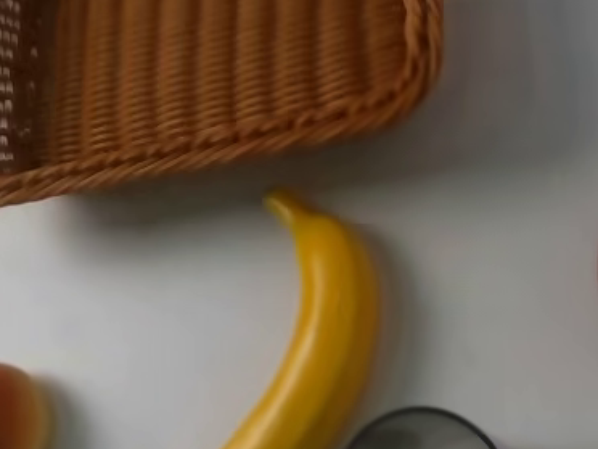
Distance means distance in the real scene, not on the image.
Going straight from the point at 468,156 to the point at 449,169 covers 0.01 m.
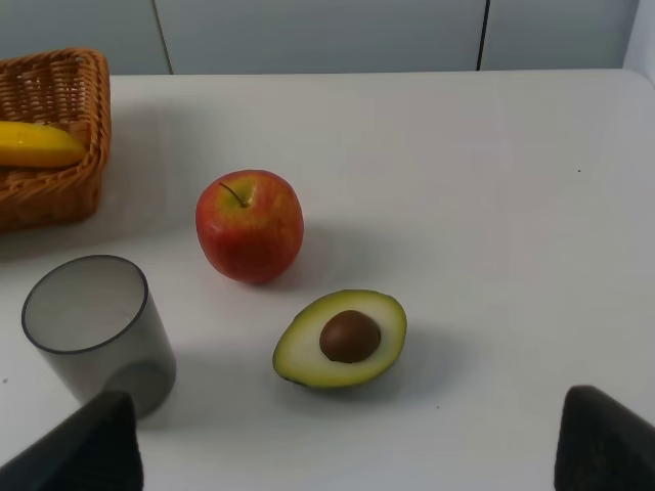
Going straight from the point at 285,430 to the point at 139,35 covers 0.57 m.
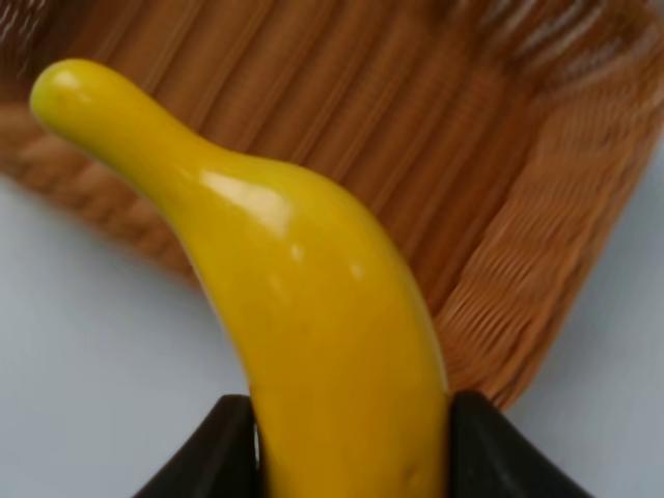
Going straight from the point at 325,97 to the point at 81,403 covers 0.20 m.
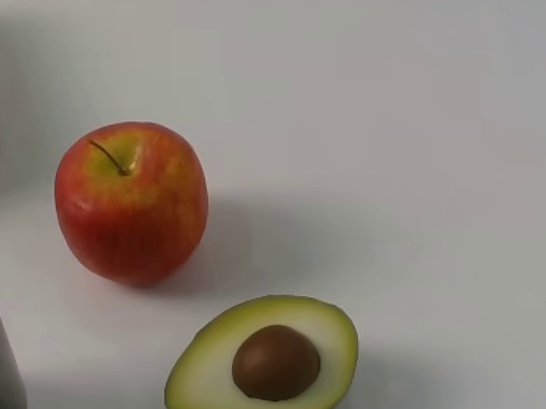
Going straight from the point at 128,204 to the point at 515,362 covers 0.21 m.
